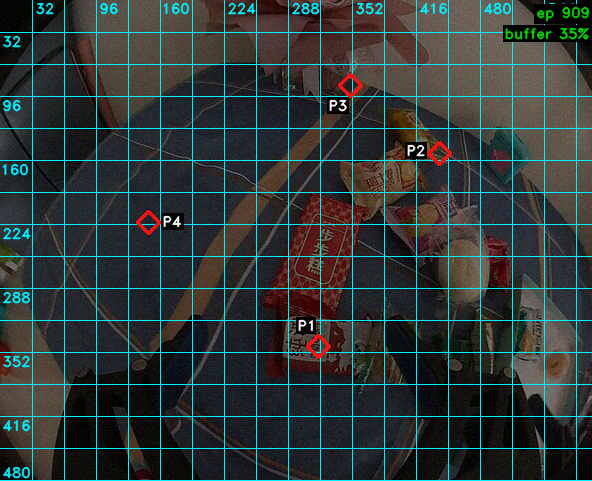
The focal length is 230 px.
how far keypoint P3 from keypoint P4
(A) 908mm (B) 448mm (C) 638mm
B
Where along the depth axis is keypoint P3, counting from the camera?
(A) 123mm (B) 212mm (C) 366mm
C
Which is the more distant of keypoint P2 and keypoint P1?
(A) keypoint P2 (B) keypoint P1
A
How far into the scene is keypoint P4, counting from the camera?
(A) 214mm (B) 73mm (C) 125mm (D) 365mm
A
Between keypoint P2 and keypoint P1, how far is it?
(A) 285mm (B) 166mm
A
